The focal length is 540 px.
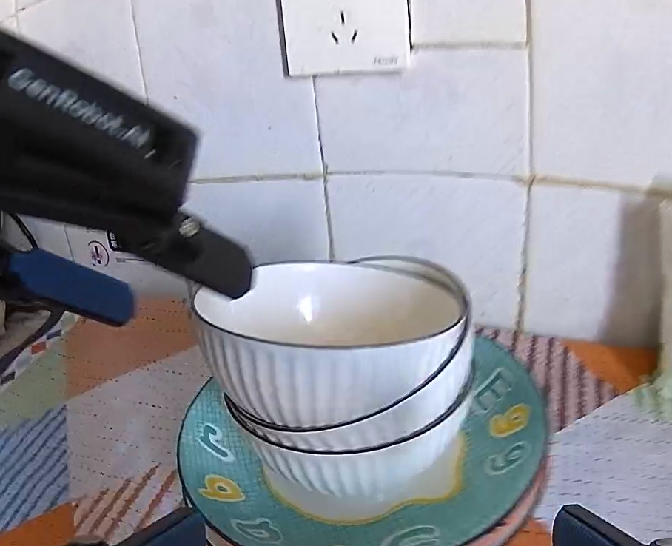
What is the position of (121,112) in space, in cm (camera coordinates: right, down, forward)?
(-4.6, -3.6, 10.9)

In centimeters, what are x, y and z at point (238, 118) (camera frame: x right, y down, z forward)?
(-8.1, -13.0, 44.1)

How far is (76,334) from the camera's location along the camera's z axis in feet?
1.856

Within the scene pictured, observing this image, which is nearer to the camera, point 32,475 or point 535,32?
point 535,32

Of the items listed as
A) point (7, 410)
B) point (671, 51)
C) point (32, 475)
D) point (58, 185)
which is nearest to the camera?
point (58, 185)

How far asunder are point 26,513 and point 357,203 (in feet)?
1.170

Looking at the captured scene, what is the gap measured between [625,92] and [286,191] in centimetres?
27.8

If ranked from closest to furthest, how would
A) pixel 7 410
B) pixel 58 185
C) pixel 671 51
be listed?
pixel 58 185
pixel 671 51
pixel 7 410

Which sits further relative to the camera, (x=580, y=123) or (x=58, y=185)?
(x=580, y=123)

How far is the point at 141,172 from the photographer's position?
11.4 cm

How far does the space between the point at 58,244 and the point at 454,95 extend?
0.448 meters

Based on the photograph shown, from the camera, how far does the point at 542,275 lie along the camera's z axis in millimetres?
418

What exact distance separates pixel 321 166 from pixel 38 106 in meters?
0.352

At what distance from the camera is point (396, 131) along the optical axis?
0.407 meters

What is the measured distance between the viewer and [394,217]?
43.9cm

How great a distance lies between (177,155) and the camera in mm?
120

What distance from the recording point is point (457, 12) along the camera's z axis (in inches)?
13.81

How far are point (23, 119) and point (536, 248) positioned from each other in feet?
1.260

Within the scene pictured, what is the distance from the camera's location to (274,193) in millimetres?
463

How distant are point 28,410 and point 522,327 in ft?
1.499

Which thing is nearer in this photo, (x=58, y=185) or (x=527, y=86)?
(x=58, y=185)

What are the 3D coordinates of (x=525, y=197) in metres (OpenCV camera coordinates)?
(0.140, -0.061, 0.396)

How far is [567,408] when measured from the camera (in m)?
0.369
